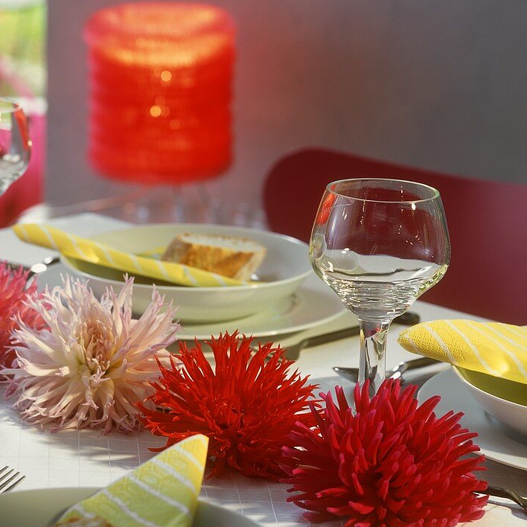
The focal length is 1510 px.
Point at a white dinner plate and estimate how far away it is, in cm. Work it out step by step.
Position in the image: (261, 322)
Edges: (40, 285), (345, 312)
Size in pixels = sqrt((345 - 40)^2 + (312 - 285)^2) = 306 px
Physical size ≈ 24.5 cm
Distance from the camera = focal length * physical size / size in pixels = 1510 * 24.5 / 306 = 120.9 cm
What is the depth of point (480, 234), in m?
1.692
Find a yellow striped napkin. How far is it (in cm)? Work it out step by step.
Position in the image: (117, 257)
Edges: (13, 230), (242, 283)
Size in pixels = sqrt((242 - 13)^2 + (283 - 230)^2) = 235 px
Physical size ≈ 18.9 cm
Distance from the camera = focal length * physical size / size in pixels = 1510 * 18.9 / 235 = 121.4 cm
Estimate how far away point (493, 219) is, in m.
1.681
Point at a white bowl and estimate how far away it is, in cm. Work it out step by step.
Position in the image: (204, 299)
Edges: (61, 260), (304, 277)
Size in pixels = sqrt((304 - 61)^2 + (277 - 260)^2) = 244 px
Physical size ≈ 19.4 cm
Distance from the camera = focal length * physical size / size in pixels = 1510 * 19.4 / 244 = 120.1 cm
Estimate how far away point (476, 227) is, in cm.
169.6
